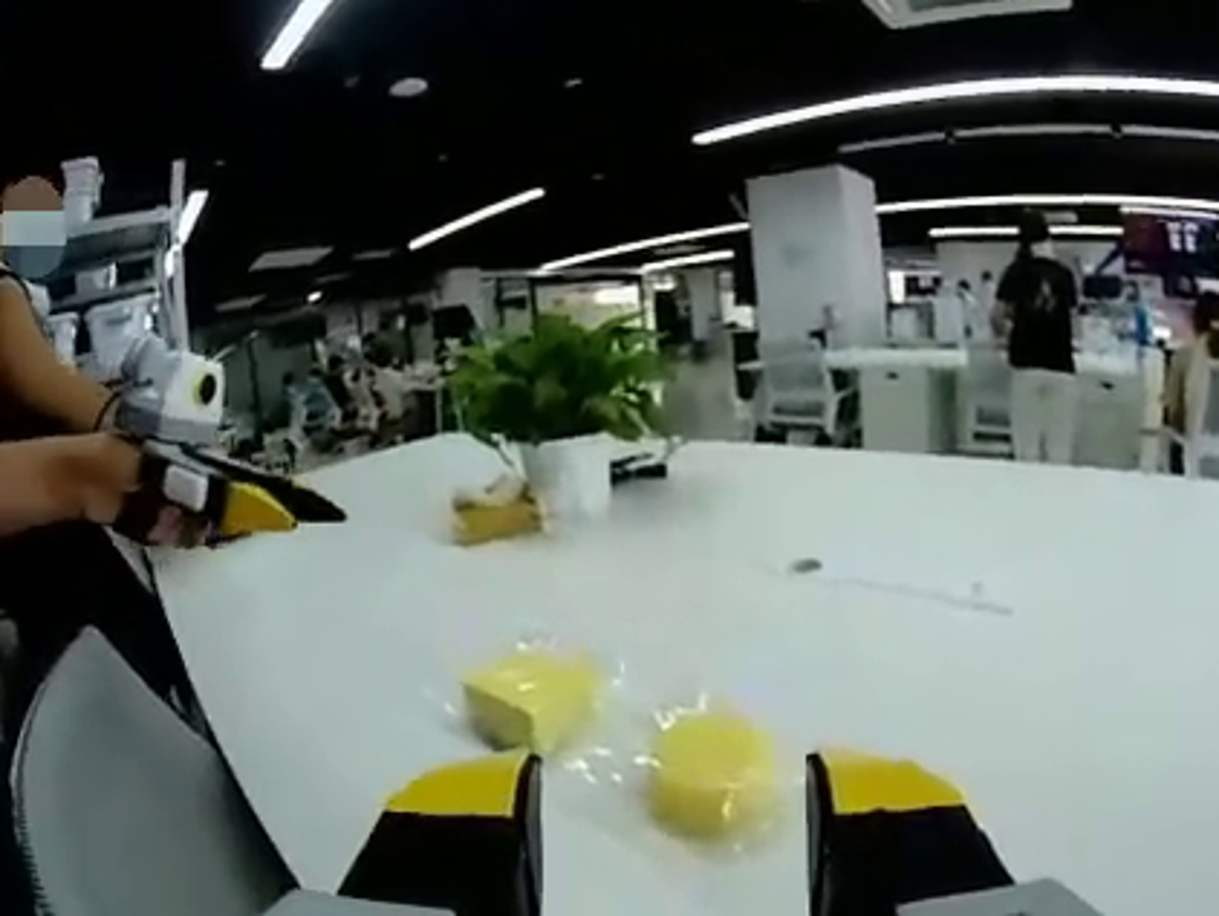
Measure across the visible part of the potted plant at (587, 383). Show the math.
Actual size: about 27.7 cm
Edge pixels: (517, 447), (646, 330)
Apparent size = sqrt((646 - 517)^2 + (447 - 330)^2) = 174 px
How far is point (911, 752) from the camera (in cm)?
36.8
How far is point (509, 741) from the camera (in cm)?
41.5
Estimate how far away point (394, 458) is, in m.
1.745
